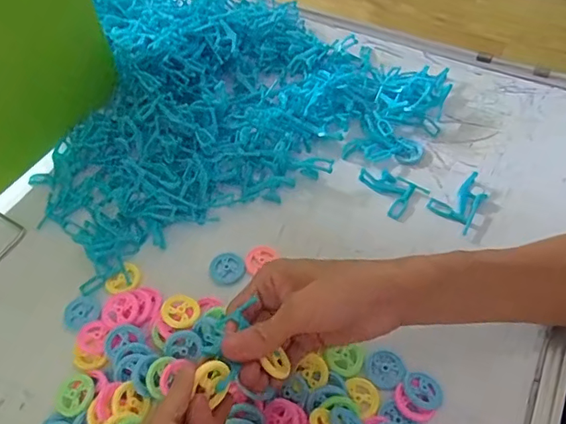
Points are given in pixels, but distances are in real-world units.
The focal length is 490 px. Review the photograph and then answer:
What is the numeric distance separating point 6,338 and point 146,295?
0.381 ft

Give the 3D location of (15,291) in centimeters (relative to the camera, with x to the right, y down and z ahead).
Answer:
(-22.8, 6.8, 41.9)

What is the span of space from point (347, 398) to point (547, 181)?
0.292 m

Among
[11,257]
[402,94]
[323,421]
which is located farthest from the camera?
[402,94]

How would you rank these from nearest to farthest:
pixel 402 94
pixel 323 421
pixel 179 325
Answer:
pixel 323 421 → pixel 179 325 → pixel 402 94

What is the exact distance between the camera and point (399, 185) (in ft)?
1.509

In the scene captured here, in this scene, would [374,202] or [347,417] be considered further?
[374,202]

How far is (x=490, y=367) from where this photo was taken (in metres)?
0.396

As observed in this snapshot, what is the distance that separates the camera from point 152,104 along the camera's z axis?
0.480 meters

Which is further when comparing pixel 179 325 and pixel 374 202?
pixel 374 202

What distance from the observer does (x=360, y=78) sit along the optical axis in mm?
519

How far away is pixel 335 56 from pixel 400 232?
0.756 ft

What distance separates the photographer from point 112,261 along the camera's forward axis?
0.422 m

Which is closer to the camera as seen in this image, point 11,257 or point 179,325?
point 179,325

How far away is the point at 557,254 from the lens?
33.8cm

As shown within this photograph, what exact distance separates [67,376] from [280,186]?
237mm

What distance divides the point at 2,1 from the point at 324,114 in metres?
0.537

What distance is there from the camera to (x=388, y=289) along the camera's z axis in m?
0.300

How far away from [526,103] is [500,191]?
12.8 cm

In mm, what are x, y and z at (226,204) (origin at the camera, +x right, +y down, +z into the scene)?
(-52, -7, 451)

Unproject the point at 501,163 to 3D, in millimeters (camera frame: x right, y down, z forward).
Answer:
(210, -46, 473)

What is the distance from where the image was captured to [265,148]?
0.476m

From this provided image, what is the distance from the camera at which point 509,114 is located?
51.1cm
